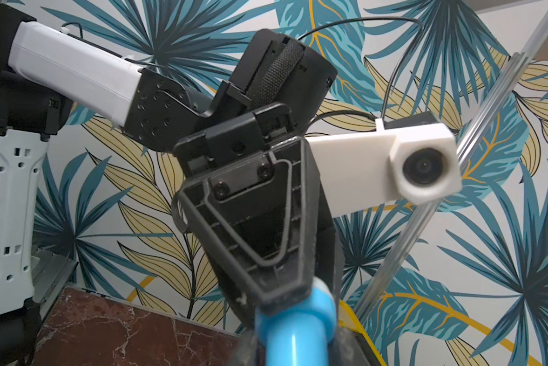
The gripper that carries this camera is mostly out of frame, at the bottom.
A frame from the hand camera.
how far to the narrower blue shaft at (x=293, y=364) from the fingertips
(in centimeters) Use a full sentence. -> The narrower blue shaft at (x=293, y=364) lies roughly 1.5 centimeters from the fingertips.
